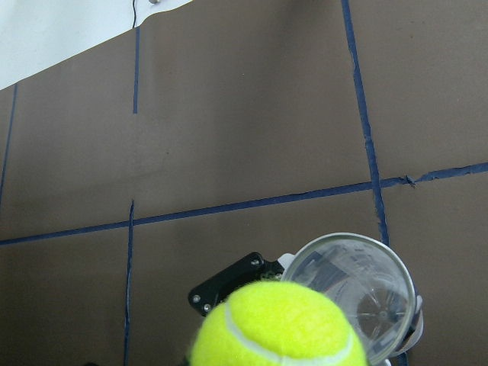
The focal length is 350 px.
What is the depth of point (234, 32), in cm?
59.5
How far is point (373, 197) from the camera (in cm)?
43.6
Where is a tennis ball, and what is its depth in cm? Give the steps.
Position in the image: (271, 323)
Endpoints: (203, 323), (348, 323)
Size in the image = 348 − 203 = 145 px
Actual size ≈ 5.7 cm
Depth = focal length × actual size / size in the image = 350 × 5.7 / 145 = 13.8 cm
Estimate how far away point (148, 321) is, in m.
0.55
